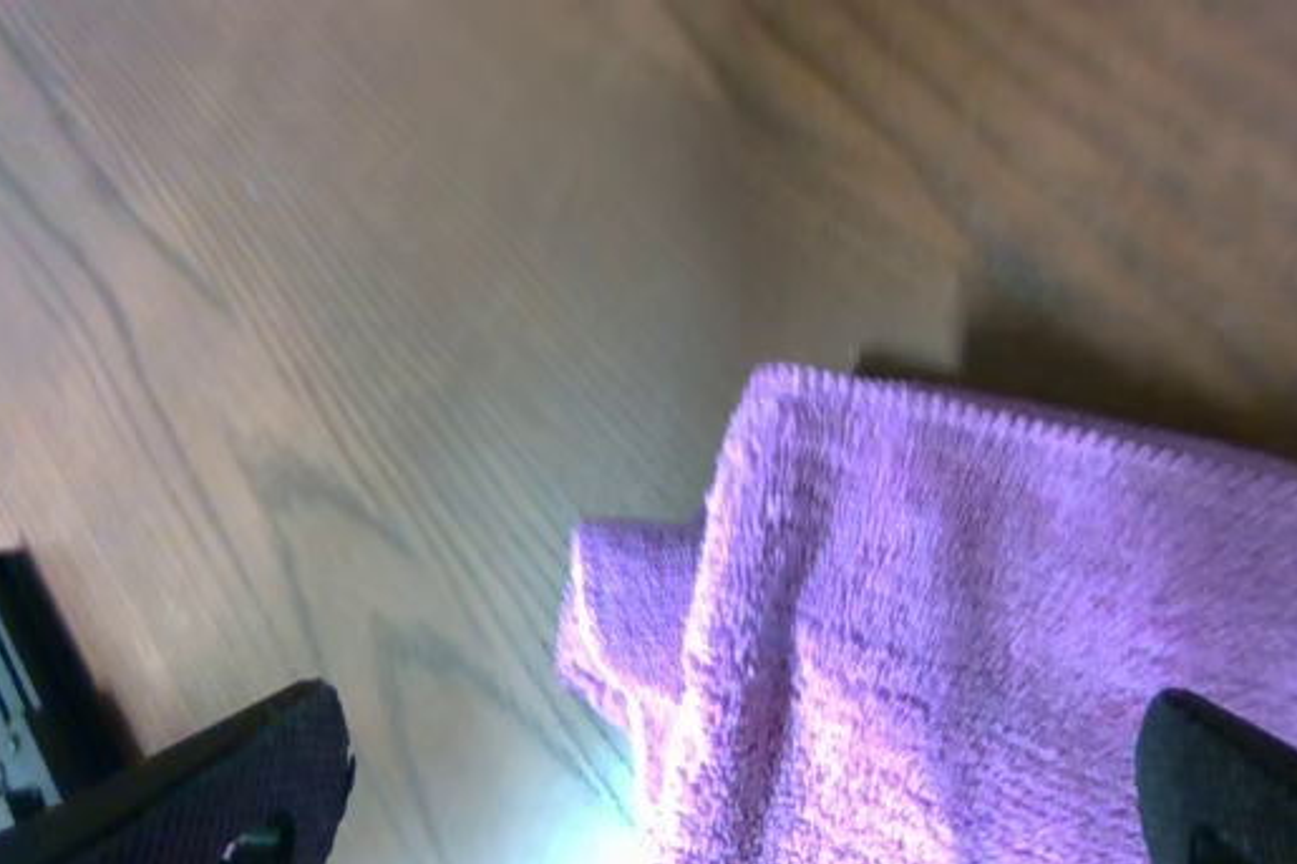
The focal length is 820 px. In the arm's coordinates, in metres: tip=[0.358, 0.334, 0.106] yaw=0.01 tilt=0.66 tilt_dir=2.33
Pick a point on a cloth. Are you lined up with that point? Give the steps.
Cloth: at (872, 653)
Spot straight below the gripper: (890, 652)
Gap right in the image ≈ -0.004 m
Gap up in the image ≈ 0.000 m
Image right, in the arm's axes = (cos(yaw), sin(yaw)) = (cos(0.01), sin(0.01)) = (1.000, 0.010)
Image up, in the arm's axes = (-sin(yaw), cos(yaw)) = (-0.010, 1.000)
Move = gap right × image right + gap up × image up = -0.004 × (1.000, 0.010) + 0.000 × (-0.010, 1.000) = (-0.004, 0.000) m
Goal = tip + move = (0.358, 0.334) + (-0.004, 0.000) = (0.354, 0.334) m
Distance to move = √((-0.004)² + 0.000²) = 0.004 m
Lined up (within 0.02 m)? 0.004 < 0.02, so yes
